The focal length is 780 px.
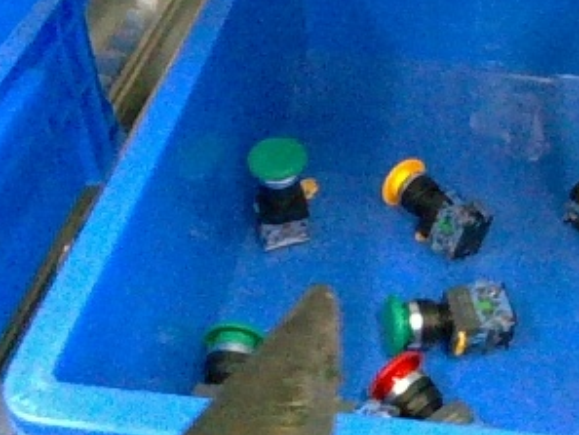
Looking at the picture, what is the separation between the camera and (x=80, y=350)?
1.086ft

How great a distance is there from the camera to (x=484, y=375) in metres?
0.47

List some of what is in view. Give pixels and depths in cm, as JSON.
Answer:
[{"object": "yellow button", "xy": [412, 184], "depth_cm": 55.7}, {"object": "red button", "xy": [402, 385], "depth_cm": 43.3}, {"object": "green button", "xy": [427, 322], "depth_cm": 46.7}]

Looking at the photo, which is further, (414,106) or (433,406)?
(414,106)

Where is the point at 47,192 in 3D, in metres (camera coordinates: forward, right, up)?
(0.523, -0.151, 0.018)

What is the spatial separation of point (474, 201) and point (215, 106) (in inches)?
7.40

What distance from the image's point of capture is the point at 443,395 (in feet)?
1.51

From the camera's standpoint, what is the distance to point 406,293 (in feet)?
1.70

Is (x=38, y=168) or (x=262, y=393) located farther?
(x=38, y=168)

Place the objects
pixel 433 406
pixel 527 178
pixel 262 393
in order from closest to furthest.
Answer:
1. pixel 262 393
2. pixel 433 406
3. pixel 527 178

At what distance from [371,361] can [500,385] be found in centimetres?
7.9

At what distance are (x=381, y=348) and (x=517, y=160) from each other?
0.723ft

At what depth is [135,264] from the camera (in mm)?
378

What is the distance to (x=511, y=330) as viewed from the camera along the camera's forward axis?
0.47 m

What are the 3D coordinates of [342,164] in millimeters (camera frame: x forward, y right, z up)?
(621, 43, 42)

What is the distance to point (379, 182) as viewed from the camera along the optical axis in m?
0.60

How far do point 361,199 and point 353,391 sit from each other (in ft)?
0.55

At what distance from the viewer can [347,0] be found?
0.70 meters
